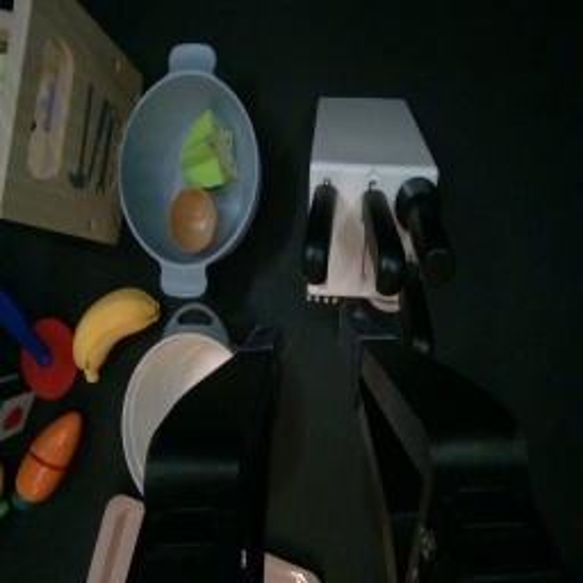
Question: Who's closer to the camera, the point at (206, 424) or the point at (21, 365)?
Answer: the point at (206, 424)

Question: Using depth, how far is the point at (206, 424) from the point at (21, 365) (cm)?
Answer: around 38.6 centimetres

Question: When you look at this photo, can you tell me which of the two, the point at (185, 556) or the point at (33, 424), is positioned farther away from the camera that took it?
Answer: the point at (33, 424)

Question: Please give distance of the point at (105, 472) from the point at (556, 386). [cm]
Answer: around 41.4 centimetres

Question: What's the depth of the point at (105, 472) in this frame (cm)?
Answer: around 34.5 centimetres

